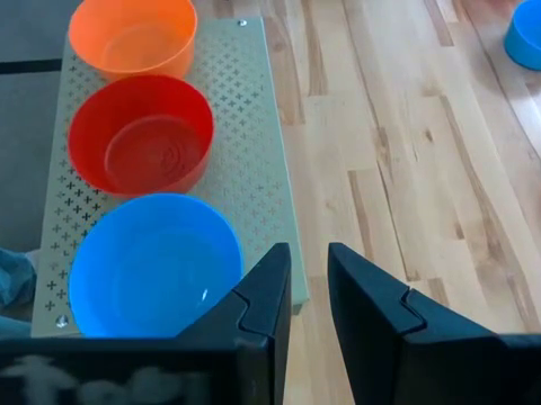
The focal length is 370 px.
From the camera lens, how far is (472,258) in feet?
1.461

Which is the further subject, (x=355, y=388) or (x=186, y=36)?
(x=186, y=36)

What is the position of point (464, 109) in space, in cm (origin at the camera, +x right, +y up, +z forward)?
(28.9, 13.8, 53.3)

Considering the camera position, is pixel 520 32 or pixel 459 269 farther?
pixel 520 32

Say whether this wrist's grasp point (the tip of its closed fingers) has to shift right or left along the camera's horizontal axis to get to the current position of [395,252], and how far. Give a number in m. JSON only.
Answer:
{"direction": "right", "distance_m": 0.140}

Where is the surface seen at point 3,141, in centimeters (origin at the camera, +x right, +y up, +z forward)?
(-103.8, 24.0, 145.3)

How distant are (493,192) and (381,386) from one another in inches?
19.60

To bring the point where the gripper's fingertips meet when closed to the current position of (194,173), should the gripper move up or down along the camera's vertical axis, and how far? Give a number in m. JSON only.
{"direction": "up", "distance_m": 0.041}

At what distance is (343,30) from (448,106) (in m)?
0.208

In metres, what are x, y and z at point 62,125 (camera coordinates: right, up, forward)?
(-0.200, 0.075, 0.359)

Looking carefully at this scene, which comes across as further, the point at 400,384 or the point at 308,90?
the point at 308,90

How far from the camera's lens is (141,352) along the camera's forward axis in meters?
0.034

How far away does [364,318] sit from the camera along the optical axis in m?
0.077

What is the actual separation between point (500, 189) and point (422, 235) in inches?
5.33

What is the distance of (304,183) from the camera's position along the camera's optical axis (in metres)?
0.485

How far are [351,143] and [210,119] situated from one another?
0.253 m

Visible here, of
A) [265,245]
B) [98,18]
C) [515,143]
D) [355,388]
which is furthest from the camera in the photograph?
[515,143]

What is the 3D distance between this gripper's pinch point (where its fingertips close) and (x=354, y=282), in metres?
0.027

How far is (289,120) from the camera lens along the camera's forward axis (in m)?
0.524

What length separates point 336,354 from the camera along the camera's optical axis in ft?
1.323

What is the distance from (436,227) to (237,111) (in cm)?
29.0

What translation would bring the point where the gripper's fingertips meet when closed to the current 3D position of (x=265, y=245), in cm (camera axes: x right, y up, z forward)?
(-1.8, -1.9, 20.4)

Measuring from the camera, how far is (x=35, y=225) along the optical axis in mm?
1308

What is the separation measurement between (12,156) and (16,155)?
0.012 metres

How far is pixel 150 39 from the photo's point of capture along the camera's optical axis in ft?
1.272

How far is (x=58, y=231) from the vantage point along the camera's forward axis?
0.316 metres

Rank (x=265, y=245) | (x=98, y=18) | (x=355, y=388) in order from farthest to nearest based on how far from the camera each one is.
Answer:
1. (x=98, y=18)
2. (x=265, y=245)
3. (x=355, y=388)
